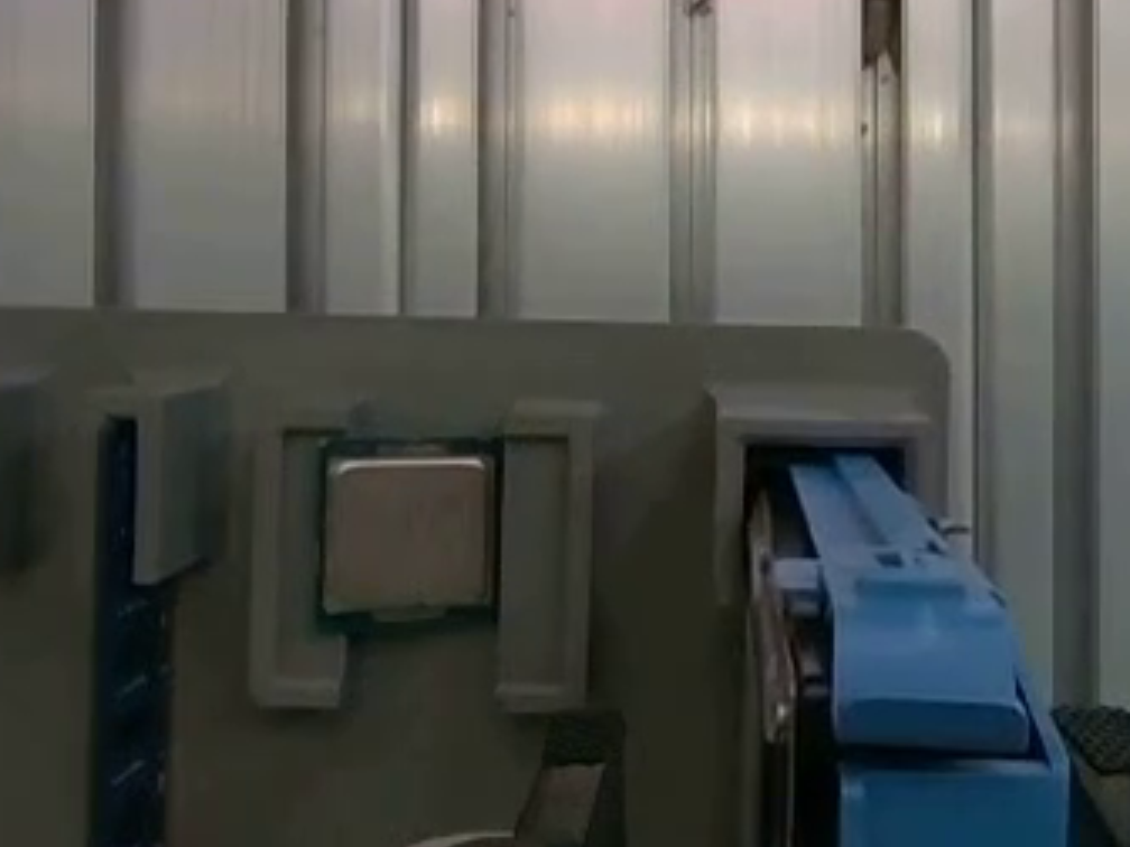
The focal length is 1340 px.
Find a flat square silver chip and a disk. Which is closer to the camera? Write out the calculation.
Flat square silver chip: at (405, 536), depth ≈ 25.8 cm
Disk: at (913, 667), depth ≈ 12.2 cm
Comparison: 12.2 < 25.8
Answer: disk
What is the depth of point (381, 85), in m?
0.279
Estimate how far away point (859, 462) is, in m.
0.219
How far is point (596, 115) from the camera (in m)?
0.279
